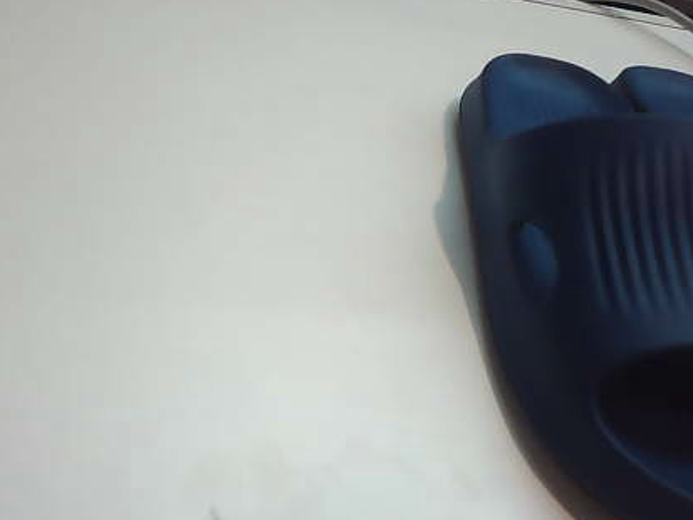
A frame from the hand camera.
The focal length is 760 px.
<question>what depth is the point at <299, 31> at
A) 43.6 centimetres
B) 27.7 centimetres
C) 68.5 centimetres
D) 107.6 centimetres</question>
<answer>A) 43.6 centimetres</answer>
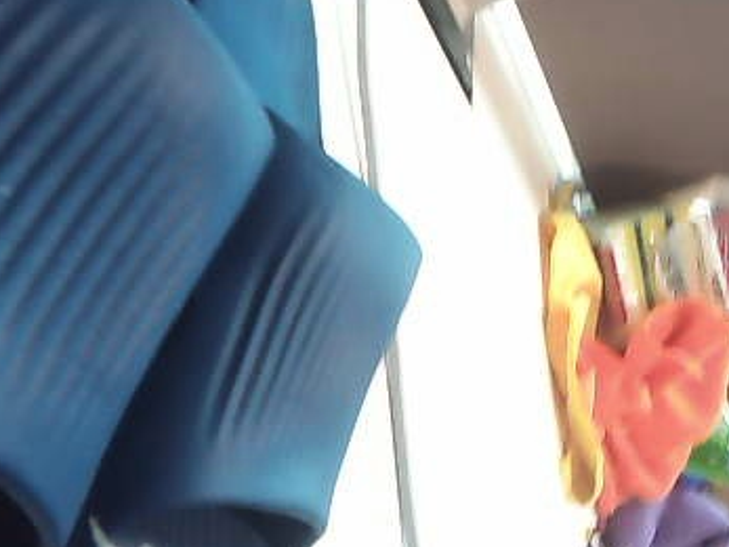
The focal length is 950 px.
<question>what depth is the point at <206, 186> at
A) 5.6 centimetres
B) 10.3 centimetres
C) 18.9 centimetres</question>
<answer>C) 18.9 centimetres</answer>
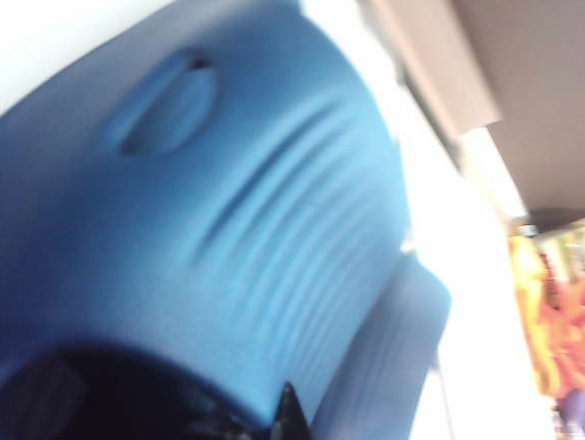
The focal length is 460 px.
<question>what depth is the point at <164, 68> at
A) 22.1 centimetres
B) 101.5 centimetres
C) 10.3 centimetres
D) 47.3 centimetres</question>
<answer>C) 10.3 centimetres</answer>
